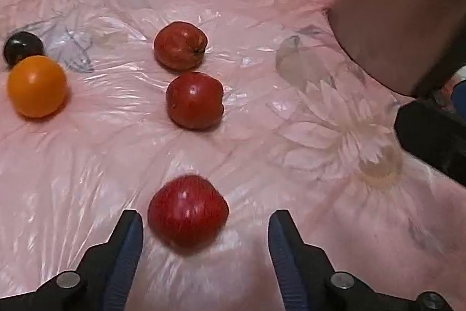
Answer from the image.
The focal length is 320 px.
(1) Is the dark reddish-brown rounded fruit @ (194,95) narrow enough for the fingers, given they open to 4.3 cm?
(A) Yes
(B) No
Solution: (A)
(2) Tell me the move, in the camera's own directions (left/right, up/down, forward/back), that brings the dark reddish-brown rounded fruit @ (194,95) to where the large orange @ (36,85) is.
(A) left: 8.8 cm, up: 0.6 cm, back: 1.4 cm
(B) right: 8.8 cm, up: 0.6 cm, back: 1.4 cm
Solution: (A)
